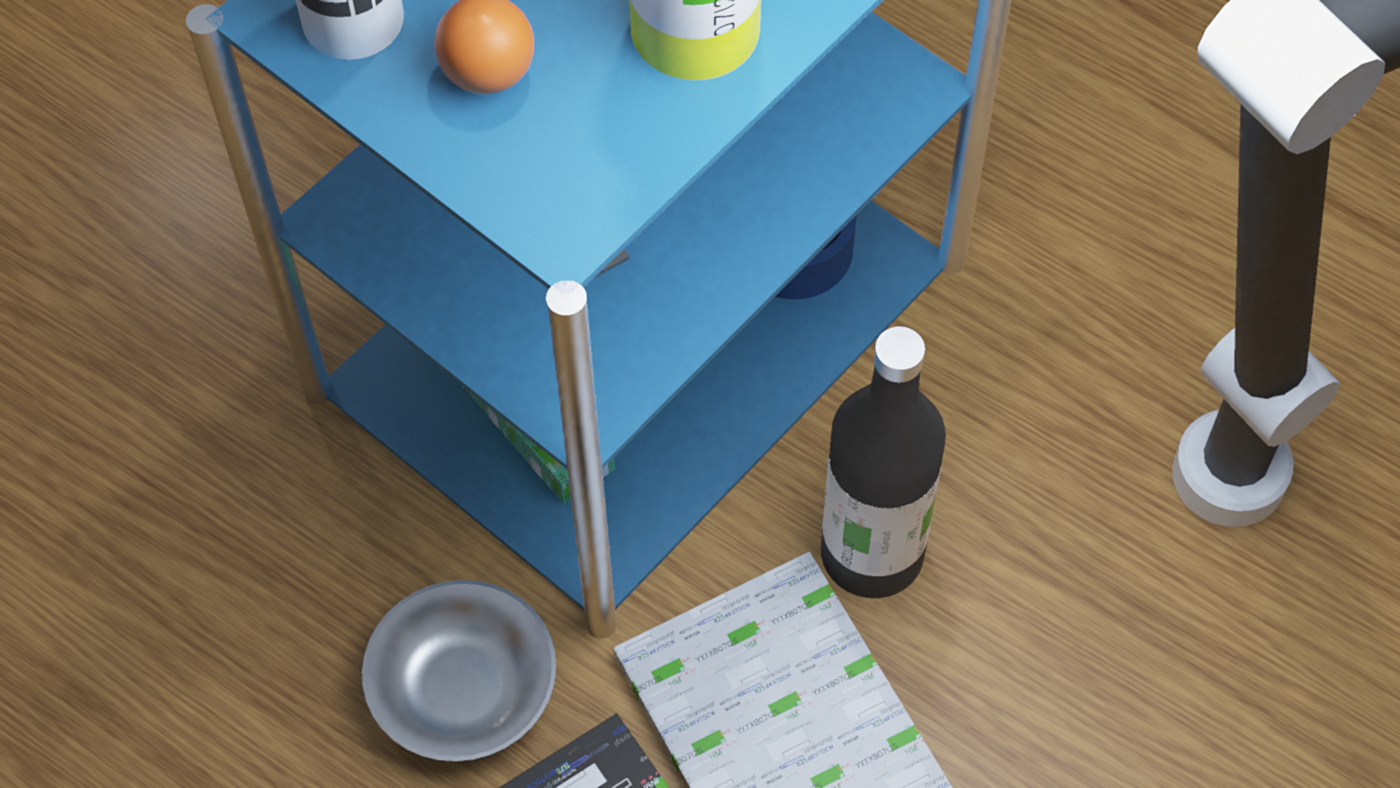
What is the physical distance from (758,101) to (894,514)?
352 mm

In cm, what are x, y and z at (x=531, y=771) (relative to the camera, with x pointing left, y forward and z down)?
(11.3, 161.4, 25.2)

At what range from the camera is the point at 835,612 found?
172.2 centimetres

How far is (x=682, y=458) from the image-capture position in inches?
70.62

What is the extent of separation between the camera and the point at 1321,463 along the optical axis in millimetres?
1796

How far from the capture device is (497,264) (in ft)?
5.278

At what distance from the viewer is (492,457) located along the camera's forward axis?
1795mm

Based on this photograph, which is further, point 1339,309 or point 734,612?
point 1339,309

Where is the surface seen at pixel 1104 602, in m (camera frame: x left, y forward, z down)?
(-0.292, 1.744, 0.151)

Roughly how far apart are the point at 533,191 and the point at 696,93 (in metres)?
0.114

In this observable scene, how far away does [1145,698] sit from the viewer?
1708 mm

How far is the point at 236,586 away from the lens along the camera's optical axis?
1.754 metres

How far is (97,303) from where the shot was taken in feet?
6.128

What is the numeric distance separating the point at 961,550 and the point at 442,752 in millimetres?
404

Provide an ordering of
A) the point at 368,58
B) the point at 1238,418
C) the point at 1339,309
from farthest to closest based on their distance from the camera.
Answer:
the point at 1339,309 → the point at 1238,418 → the point at 368,58

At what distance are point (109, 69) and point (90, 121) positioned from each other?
0.171ft

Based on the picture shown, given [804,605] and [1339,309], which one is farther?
[1339,309]
